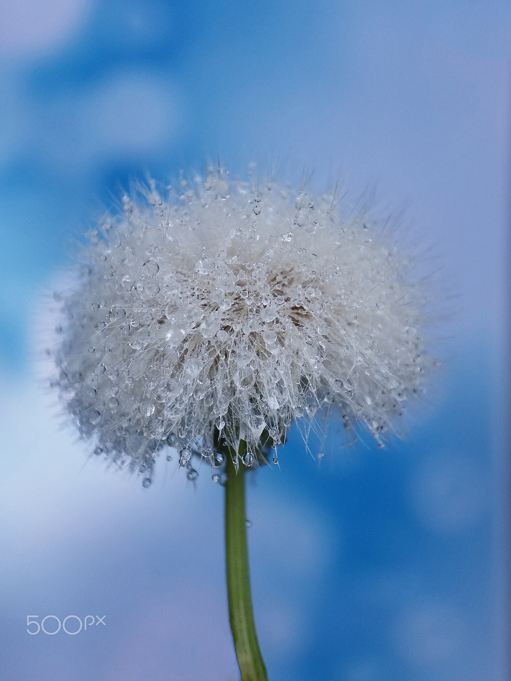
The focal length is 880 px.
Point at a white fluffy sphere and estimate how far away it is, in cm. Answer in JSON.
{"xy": [235, 323], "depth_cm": 10.0}
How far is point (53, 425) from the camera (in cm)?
11.0
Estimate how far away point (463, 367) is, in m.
0.117
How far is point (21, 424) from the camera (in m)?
0.110
